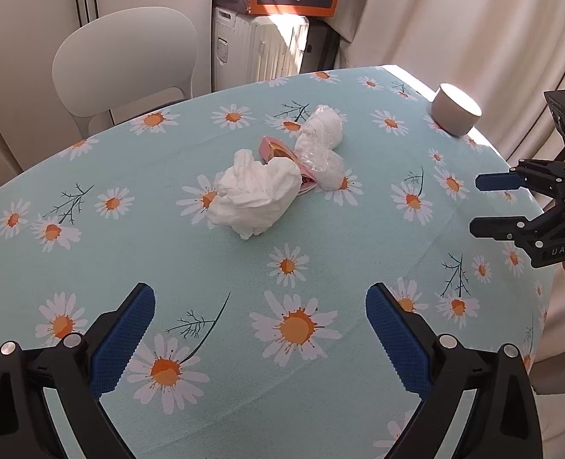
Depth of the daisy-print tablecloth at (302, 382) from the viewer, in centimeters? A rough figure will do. 17 cm.
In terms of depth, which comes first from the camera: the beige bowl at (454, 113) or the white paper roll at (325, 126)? That would be the white paper roll.
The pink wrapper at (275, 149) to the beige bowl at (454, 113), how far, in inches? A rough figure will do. 14 in or so.
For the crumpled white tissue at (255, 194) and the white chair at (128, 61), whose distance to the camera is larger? The white chair is further away.
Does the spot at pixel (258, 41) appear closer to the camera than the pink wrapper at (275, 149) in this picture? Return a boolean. False
